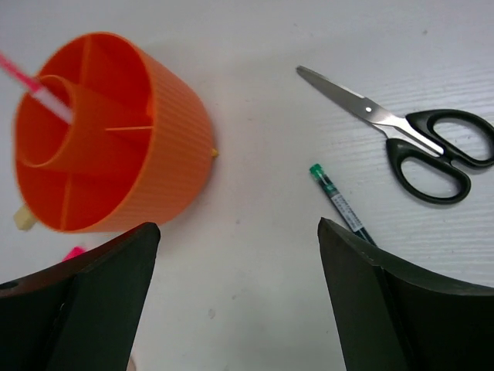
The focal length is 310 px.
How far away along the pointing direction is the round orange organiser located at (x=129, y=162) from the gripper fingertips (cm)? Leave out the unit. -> 8.4
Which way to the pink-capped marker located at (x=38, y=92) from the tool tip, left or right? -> left
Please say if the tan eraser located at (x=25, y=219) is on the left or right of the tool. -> left
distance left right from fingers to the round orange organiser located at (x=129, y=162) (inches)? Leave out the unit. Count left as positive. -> +3.4
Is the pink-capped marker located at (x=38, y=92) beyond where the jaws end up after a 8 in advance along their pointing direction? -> Nope
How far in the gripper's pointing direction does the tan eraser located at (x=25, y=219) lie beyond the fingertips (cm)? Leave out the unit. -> 12.3
